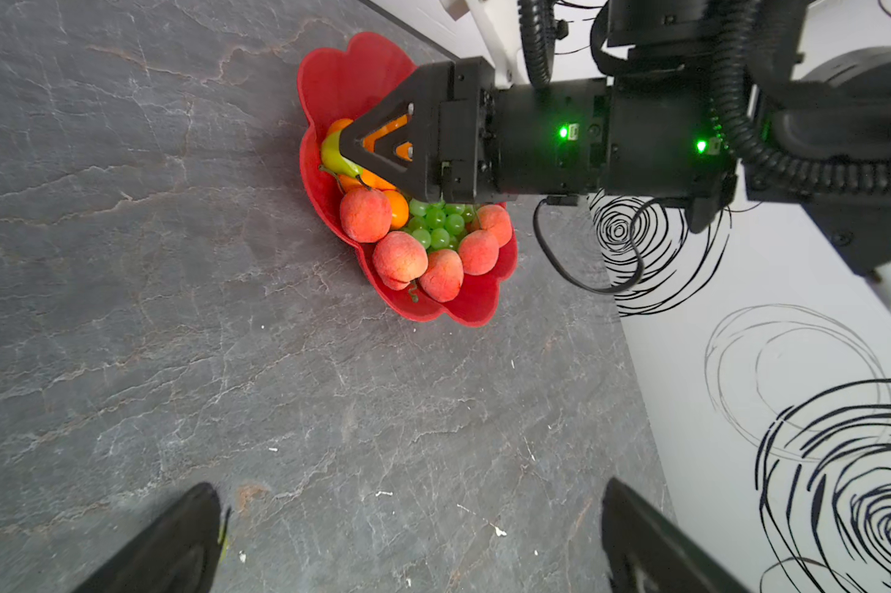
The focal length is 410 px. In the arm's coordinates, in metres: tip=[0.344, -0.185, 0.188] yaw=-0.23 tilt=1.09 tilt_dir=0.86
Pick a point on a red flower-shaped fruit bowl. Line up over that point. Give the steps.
Red flower-shaped fruit bowl: pixel (357, 78)
Spot straight below the gripper: (179, 489)
Gap right in the image ~ 0.068 m
Gap up in the image ~ 0.297 m
Image right, in the arm's axes = (cos(yaw), sin(yaw)) = (cos(-0.23), sin(-0.23)) = (0.974, -0.228)
Image up, in the arm's axes = (-sin(yaw), cos(yaw)) = (0.228, 0.974)
Move = gap right * image right + gap up * image up = 0.068 * (0.974, -0.228) + 0.297 * (0.228, 0.974) = (0.134, 0.274) m
Goal = tip + move = (0.344, -0.185) + (0.134, 0.274) = (0.478, 0.089) m
Length of the move = sqrt(0.134**2 + 0.274**2) = 0.305 m
Lined up already (within 0.02 m)? 0.305 >= 0.02, so no
